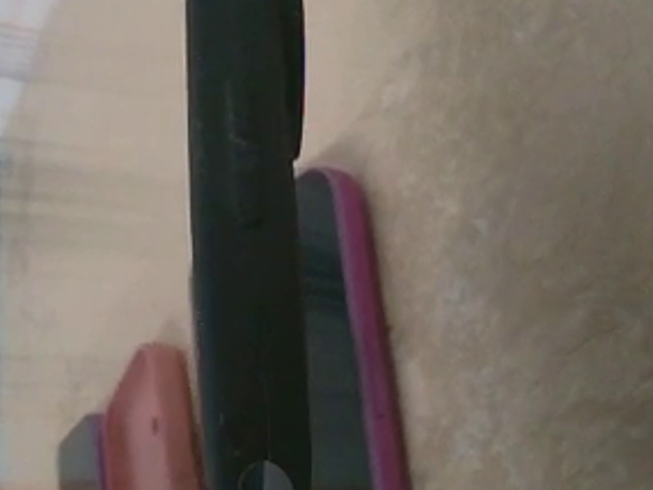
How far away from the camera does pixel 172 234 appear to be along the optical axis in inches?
13.25

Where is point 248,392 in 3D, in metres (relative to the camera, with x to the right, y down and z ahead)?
(-0.006, 0.012, 0.074)

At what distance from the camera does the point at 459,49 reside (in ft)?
0.632

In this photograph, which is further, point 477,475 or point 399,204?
point 399,204

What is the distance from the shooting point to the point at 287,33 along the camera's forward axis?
3.68 inches

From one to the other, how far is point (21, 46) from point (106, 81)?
0.187 m

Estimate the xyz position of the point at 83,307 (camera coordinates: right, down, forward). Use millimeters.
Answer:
(-122, 32, 444)

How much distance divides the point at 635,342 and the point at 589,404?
14 mm

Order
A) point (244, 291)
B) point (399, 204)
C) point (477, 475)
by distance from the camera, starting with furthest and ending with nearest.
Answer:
point (399, 204) > point (477, 475) > point (244, 291)

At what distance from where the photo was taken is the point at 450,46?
0.643 feet

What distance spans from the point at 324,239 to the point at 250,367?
0.462 feet

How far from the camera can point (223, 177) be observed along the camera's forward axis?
3.24 inches

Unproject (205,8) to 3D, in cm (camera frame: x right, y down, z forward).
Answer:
(-1.3, -2.4, 9.3)

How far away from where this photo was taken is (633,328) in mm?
147

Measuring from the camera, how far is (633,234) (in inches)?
5.84

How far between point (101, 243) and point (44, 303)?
0.118 meters

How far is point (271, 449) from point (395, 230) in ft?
0.456

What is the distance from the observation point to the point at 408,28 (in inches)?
8.25

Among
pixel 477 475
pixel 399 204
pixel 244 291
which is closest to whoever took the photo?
pixel 244 291

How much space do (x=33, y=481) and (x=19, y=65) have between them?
27.9cm

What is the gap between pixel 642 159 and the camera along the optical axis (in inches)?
5.85
